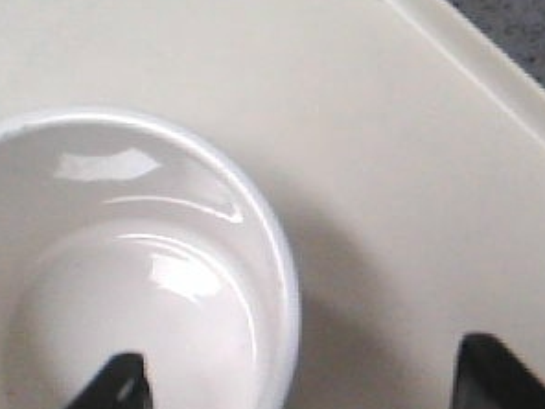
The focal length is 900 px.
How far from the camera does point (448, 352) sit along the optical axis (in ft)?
0.914

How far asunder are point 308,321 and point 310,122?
2.58 inches

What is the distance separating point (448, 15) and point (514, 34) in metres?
0.028

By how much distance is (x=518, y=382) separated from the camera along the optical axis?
0.100 metres

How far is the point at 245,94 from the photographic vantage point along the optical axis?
0.301 meters

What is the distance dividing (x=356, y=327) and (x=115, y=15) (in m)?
0.132

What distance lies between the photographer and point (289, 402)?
0.274 metres

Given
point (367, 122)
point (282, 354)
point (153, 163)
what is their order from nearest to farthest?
point (282, 354) → point (153, 163) → point (367, 122)

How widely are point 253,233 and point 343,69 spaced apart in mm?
109

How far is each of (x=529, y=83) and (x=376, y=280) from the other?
0.267 ft

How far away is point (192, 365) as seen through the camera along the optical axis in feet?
0.904

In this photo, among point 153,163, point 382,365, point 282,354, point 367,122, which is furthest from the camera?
point 367,122

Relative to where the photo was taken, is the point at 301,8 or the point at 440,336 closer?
the point at 440,336

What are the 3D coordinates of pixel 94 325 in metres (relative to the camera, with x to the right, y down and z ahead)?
(-0.054, 0.036, 0.280)

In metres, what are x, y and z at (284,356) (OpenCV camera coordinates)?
(0.003, 0.032, 0.196)

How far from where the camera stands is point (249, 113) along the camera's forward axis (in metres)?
0.299

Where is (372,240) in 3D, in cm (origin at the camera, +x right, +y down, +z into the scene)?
(3.2, 1.1, 28.8)

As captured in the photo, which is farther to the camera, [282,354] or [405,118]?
[405,118]

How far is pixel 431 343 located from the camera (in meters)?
0.279

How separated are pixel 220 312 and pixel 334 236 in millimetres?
43

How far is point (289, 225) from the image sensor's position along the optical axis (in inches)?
11.38

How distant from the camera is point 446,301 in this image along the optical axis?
283 mm
